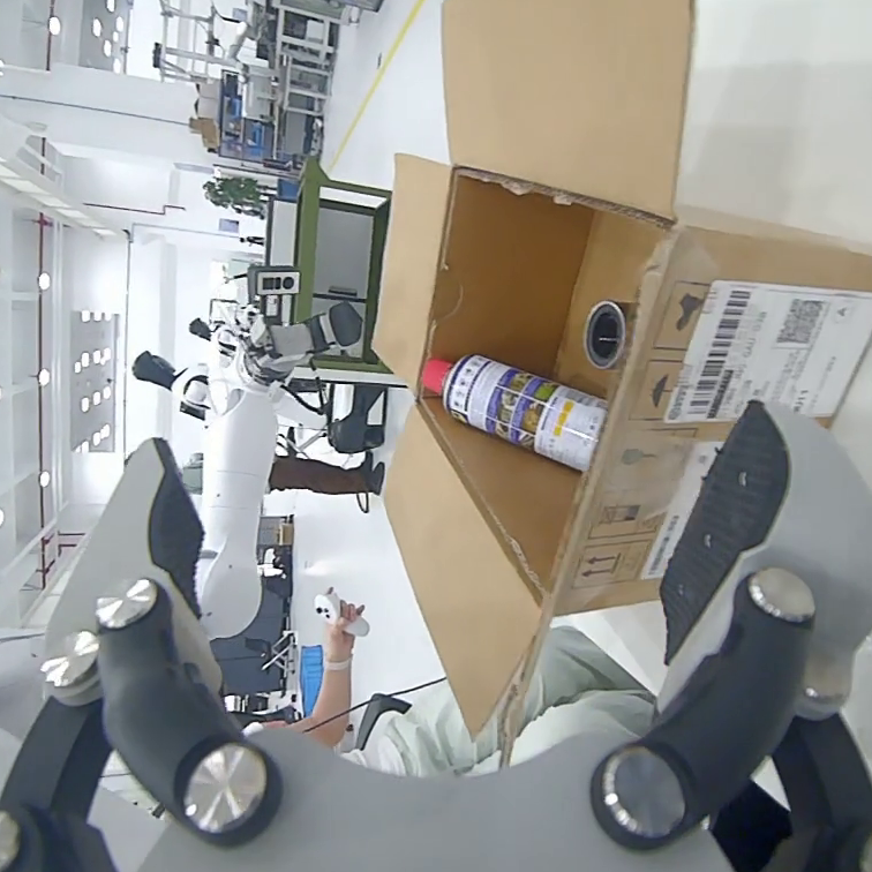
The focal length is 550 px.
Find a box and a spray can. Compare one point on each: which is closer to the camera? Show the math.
Box: at (727, 303), depth: about 26.5 cm
Spray can: at (548, 418), depth: about 46.3 cm
Compare the depths: 26.5 < 46.3
Closer to the camera: box
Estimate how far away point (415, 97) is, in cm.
322.8
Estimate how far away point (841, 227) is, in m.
0.319
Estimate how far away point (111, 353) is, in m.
6.537
